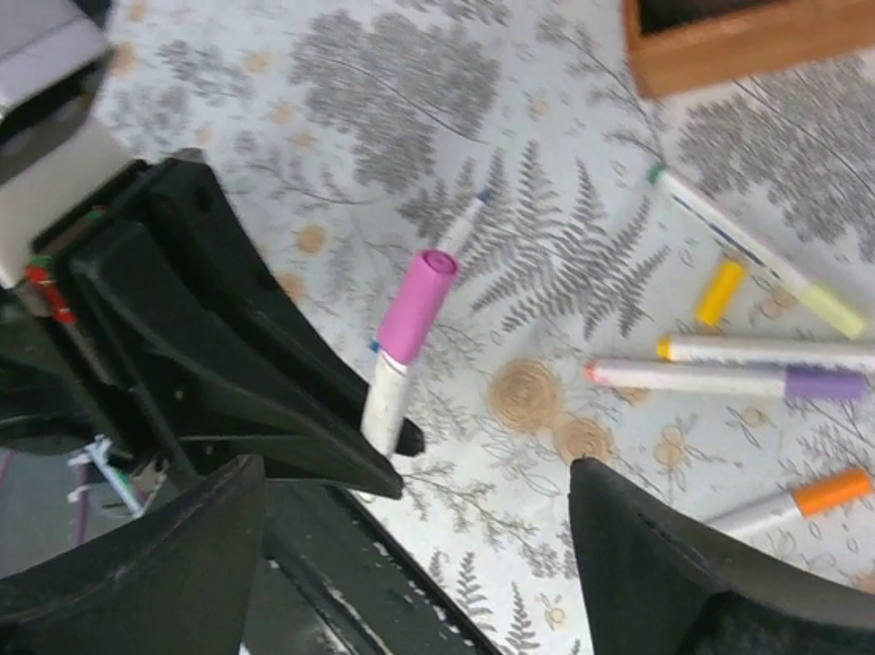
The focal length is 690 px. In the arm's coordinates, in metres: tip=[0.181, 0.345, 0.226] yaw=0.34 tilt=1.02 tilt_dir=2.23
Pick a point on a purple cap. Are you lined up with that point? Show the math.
Purple cap: at (430, 275)
Where the gripper would land if lowered straight down: (617, 447)
Offset right in the picture ≈ -0.004 m
Offset up in the picture ≈ 0.046 m
Picture right, in the arm's axes = (cos(yaw), sin(yaw)) = (cos(0.34), sin(0.34)) = (0.943, 0.333)
Picture up, in the arm's axes = (-sin(yaw), cos(yaw)) = (-0.333, 0.943)
Move = offset right · picture right + offset up · picture up = -0.004 · (0.943, 0.333) + 0.046 · (-0.333, 0.943) = (-0.019, 0.042) m
Goal = tip + move = (0.181, 0.345) + (-0.019, 0.042) = (0.162, 0.387) m
Distance to move = √((-0.019)² + 0.042²) = 0.046 m
Lined up (within 0.02 m)? 0.046 ≥ 0.02, so no
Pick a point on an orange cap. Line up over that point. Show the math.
Orange cap: at (844, 488)
Where the gripper would land if lowered straight down: (617, 447)
Offset right in the picture ≈ 0.099 m
Offset up in the picture ≈ -0.017 m
Picture right, in the arm's axes = (cos(yaw), sin(yaw)) = (cos(0.34), sin(0.34)) = (0.943, 0.333)
Picture up, in the arm's axes = (-sin(yaw), cos(yaw)) = (-0.333, 0.943)
Move = offset right · picture right + offset up · picture up = 0.099 · (0.943, 0.333) + (-0.017) · (-0.333, 0.943) = (0.099, 0.017) m
Goal = tip + move = (0.181, 0.345) + (0.099, 0.017) = (0.280, 0.362) m
Distance to move = √(0.099² + 0.017²) = 0.100 m
Lined up to begin with (within 0.02 m)? 0.100 ≥ 0.02, so no
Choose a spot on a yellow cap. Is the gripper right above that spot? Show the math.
Yellow cap: at (722, 284)
Where the gripper would land if lowered straight down: (617, 447)
Offset right in the picture ≈ 0.052 m
Offset up in the picture ≈ 0.077 m
Picture right, in the arm's axes = (cos(yaw), sin(yaw)) = (cos(0.34), sin(0.34)) = (0.943, 0.333)
Picture up, in the arm's axes = (-sin(yaw), cos(yaw)) = (-0.333, 0.943)
Move = offset right · picture right + offset up · picture up = 0.052 · (0.943, 0.333) + 0.077 · (-0.333, 0.943) = (0.023, 0.090) m
Goal = tip + move = (0.181, 0.345) + (0.023, 0.090) = (0.204, 0.435) m
Distance to move = √(0.023² + 0.090²) = 0.093 m
Lined up (within 0.02 m)? 0.093 ≥ 0.02, so no
